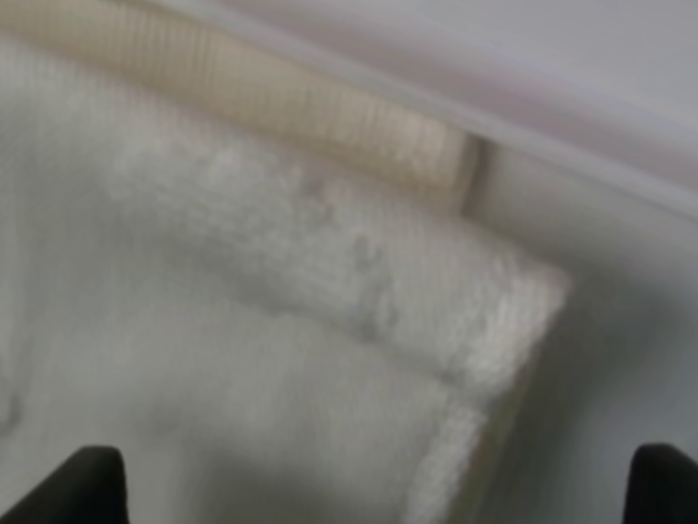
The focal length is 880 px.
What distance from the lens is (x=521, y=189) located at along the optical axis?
0.386ft

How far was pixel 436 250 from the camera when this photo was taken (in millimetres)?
108

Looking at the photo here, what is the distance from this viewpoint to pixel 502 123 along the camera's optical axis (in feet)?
0.376

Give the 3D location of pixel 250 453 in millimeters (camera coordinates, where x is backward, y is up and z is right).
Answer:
(-129, -28, -14)

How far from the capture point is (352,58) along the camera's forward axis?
0.116 metres

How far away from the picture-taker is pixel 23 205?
126mm

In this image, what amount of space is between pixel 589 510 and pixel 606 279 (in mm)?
36

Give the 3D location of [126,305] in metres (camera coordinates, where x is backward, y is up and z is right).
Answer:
(-0.129, -0.006, -0.033)

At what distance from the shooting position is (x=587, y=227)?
118 millimetres

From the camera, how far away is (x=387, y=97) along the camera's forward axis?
117mm

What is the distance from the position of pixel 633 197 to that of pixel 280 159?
0.151 feet

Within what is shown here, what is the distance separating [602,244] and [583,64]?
0.024m

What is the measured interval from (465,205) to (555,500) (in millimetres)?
47

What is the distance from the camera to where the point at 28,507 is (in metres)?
0.096

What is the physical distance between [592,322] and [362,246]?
0.119 feet

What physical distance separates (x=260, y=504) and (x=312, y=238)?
46 mm

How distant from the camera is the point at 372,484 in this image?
0.411 feet

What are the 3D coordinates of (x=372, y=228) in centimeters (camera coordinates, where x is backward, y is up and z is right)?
(-10.9, 0.4, 0.3)
